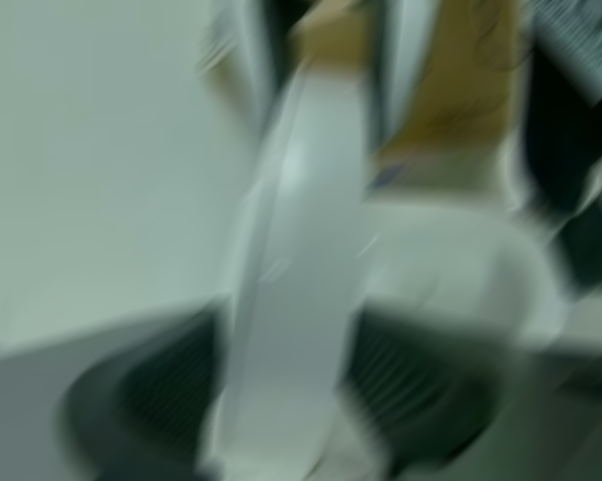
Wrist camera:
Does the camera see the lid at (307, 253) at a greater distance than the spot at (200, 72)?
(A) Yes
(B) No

B

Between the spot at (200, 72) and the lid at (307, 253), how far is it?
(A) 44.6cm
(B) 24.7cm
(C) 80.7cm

C

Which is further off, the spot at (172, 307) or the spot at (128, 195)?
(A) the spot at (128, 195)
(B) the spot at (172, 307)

B

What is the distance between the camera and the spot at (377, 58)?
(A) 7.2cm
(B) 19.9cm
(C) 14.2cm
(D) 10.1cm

D

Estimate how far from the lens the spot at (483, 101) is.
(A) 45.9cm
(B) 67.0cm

B

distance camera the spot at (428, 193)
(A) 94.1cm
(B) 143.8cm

A

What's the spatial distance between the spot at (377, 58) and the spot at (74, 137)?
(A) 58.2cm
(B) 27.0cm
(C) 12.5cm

A

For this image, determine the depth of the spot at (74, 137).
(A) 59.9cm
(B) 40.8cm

B

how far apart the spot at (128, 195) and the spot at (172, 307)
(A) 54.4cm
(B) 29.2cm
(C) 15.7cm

B

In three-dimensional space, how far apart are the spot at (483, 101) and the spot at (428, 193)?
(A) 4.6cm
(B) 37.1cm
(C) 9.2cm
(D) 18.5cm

B

